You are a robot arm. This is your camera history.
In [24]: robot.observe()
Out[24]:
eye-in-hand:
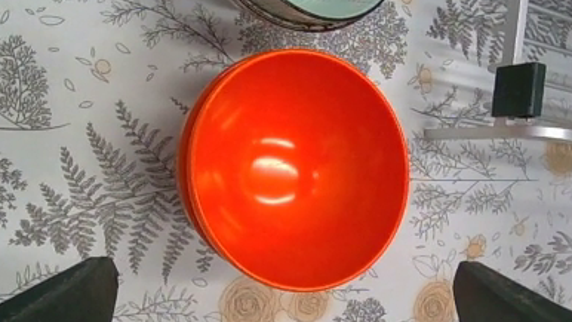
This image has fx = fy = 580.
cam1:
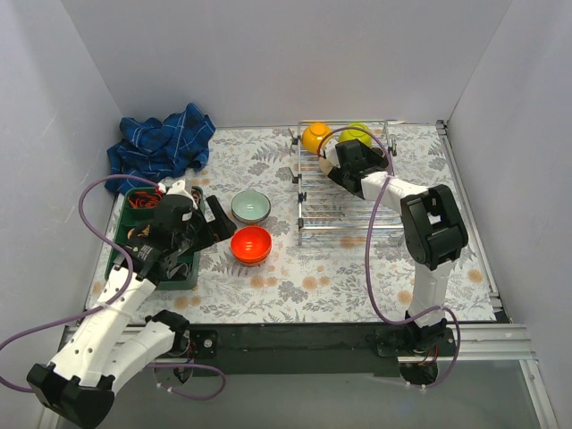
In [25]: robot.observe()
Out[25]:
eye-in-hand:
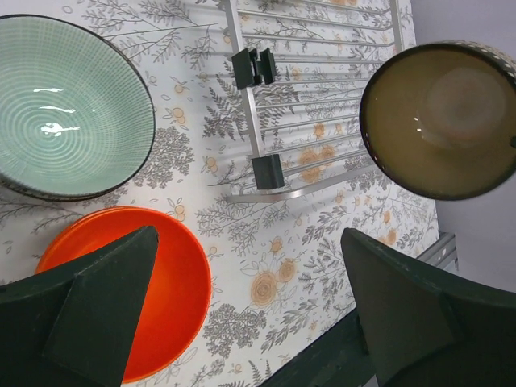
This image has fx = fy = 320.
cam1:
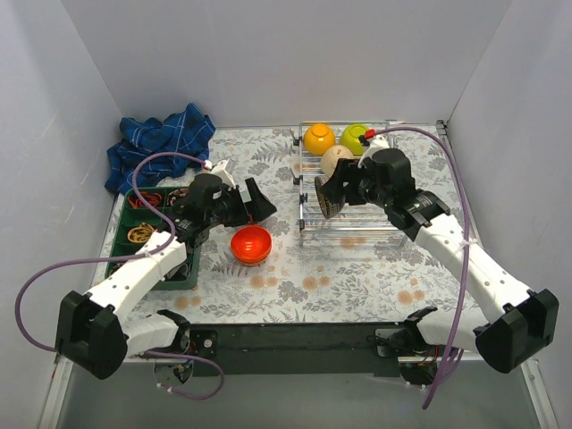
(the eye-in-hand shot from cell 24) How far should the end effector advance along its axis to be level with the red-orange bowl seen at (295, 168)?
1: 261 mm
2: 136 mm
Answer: 2: 136 mm
